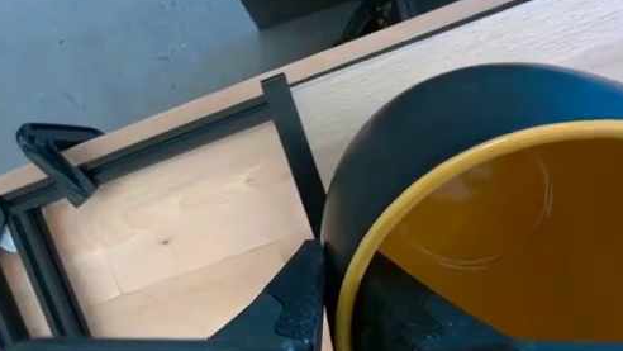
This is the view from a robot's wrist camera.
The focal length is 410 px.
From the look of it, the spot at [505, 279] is 15.9 cm from the camera.
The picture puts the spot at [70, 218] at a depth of 34.8 cm.
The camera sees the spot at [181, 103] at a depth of 114.7 cm.
